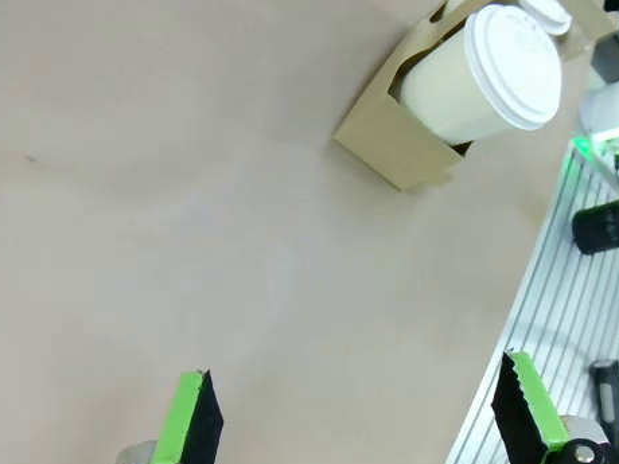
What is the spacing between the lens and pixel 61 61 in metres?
0.35

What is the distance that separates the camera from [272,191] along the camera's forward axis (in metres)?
0.39

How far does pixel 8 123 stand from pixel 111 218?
4.54 inches

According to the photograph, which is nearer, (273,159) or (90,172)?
(90,172)

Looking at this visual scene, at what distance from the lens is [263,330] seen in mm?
367

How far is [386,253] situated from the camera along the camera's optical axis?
424 millimetres

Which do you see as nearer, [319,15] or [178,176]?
[178,176]

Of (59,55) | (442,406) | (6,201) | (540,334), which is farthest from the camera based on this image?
(540,334)

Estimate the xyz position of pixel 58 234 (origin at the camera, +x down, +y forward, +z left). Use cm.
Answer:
(0.0, 32.3, 18.2)

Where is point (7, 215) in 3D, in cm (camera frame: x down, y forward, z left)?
(-1.4, 31.0, 22.1)

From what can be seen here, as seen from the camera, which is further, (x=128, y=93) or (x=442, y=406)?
(x=442, y=406)

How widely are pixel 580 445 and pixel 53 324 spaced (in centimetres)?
32.7

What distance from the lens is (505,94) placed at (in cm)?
28.1

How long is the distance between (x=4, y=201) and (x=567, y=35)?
0.43 metres

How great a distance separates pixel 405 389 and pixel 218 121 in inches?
10.89

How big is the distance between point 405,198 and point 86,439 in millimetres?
336

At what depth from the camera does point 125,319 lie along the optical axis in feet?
1.08

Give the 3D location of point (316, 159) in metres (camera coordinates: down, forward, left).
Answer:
(-0.062, 0.416, -0.006)

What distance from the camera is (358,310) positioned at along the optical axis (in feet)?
1.32

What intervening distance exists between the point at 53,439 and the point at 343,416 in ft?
0.74

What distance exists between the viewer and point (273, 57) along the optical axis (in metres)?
0.42

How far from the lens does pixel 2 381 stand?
11.21 inches

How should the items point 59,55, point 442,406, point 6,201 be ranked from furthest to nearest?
point 442,406 → point 59,55 → point 6,201
